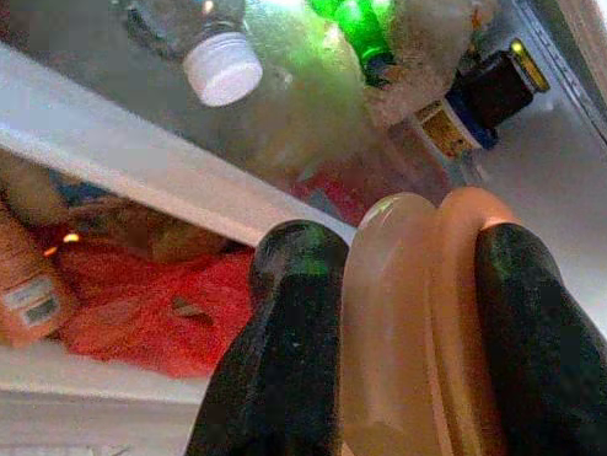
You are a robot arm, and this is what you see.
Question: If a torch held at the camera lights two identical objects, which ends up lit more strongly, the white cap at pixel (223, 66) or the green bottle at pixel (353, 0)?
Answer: the white cap

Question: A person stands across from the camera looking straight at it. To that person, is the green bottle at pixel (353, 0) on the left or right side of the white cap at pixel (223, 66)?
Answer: left

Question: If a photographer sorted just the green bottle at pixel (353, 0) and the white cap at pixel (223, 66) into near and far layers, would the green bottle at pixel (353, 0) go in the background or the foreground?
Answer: the background

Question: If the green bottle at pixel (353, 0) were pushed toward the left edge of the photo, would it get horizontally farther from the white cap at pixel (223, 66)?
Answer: no

